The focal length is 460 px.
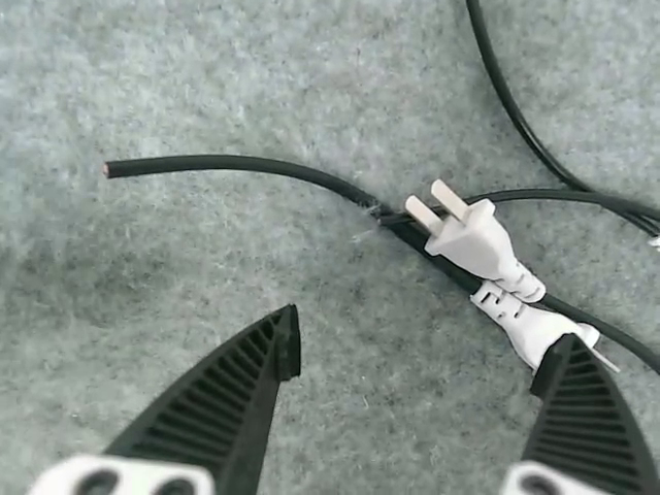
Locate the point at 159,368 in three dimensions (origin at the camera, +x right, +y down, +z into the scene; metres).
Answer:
(-0.058, 0.039, 0.149)

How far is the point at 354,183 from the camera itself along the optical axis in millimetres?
158

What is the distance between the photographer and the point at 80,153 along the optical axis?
0.15 metres

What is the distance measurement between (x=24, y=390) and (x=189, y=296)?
2.27 inches

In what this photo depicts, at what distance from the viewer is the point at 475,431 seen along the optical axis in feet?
0.52

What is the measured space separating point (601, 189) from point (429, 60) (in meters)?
0.08

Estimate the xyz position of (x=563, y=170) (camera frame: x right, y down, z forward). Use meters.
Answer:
(0.078, -0.027, 0.162)

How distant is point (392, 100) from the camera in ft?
0.53

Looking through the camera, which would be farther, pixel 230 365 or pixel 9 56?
pixel 9 56

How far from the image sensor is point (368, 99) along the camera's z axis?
0.16 metres

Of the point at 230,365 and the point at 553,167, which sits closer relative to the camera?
the point at 230,365

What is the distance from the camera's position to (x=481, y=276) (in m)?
0.15

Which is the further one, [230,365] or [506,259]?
[506,259]

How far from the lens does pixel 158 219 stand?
0.15 metres

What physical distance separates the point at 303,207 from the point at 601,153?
0.357 feet

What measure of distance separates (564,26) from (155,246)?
162mm

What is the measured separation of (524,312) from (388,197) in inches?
2.31

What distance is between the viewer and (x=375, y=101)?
160 mm

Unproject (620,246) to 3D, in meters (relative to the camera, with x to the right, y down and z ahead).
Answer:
(0.100, 0.000, 0.167)

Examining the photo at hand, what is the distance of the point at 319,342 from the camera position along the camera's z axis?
155mm

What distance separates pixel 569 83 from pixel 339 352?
126mm
